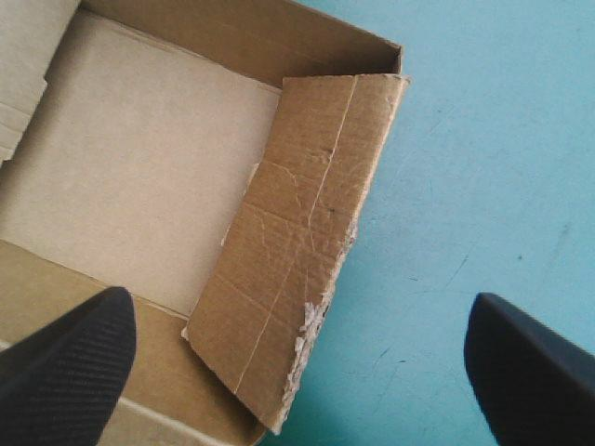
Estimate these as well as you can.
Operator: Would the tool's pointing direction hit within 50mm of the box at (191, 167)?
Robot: no
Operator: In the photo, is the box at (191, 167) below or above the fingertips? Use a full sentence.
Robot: The box at (191, 167) appears above the fingertips in the photo.
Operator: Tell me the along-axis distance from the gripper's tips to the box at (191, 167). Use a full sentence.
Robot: Depth-wise, along the approach, the box at (191, 167) lies in front of the fingers by 21.4cm.
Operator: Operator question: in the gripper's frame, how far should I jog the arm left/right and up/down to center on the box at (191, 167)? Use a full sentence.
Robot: The alignment correction needed for the box at (191, 167) in the tool frame is 7.8cm left and 2.1cm down.
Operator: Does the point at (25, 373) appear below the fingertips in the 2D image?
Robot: Yes.
